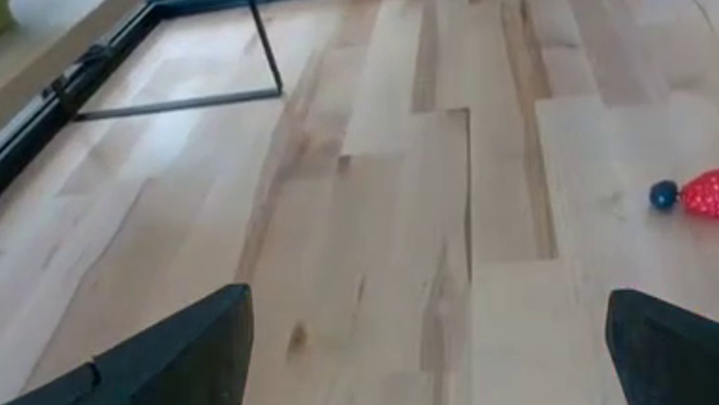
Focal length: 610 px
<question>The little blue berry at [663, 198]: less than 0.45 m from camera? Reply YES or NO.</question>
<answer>YES.</answer>
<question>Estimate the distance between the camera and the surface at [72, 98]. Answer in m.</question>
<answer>About 0.559 m.</answer>
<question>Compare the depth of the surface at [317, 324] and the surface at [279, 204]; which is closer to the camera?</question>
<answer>The surface at [317, 324].</answer>
